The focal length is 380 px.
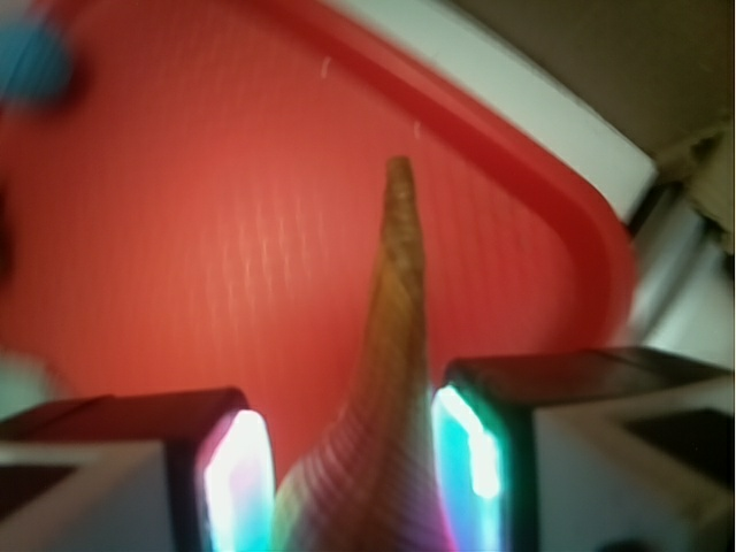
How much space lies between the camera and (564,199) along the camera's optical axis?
0.516 feet

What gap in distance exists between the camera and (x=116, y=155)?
0.169 m

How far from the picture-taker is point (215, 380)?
169 millimetres

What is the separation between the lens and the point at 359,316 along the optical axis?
169 millimetres

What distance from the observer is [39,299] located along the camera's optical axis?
0.167 metres

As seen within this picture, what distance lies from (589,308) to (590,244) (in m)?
0.028

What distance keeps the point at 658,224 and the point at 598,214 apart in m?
0.053

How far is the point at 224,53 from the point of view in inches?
6.70

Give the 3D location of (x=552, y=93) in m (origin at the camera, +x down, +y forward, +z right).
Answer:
(-0.094, 0.183, 0.102)

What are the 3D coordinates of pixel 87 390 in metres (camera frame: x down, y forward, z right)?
(0.050, 0.167, -0.120)

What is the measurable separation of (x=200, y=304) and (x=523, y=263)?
14.7cm

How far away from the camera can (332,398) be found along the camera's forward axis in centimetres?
16.9

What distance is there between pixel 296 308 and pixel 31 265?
127 millimetres

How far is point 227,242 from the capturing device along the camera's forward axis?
6.68 inches

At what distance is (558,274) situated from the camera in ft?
0.557

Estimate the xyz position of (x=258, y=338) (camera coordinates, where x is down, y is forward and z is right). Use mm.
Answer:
(26, 170, -41)

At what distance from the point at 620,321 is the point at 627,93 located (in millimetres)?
106

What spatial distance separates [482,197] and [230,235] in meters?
0.115
